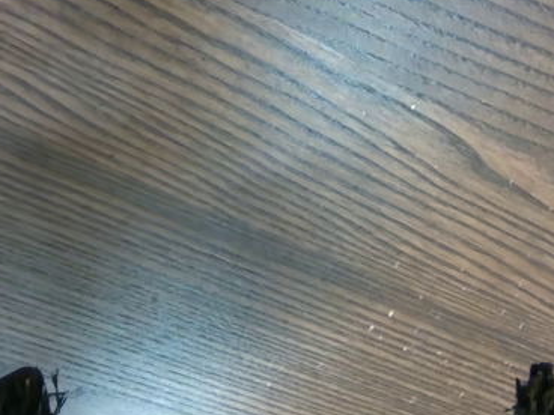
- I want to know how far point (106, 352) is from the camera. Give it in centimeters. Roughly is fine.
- 20 centimeters.
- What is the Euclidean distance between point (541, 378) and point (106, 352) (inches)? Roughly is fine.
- 8 inches.
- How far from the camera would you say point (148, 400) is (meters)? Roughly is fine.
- 0.21 meters.
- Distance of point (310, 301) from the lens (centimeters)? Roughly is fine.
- 20 centimeters.
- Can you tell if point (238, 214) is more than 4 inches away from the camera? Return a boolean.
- True
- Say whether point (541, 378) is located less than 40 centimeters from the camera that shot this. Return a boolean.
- True
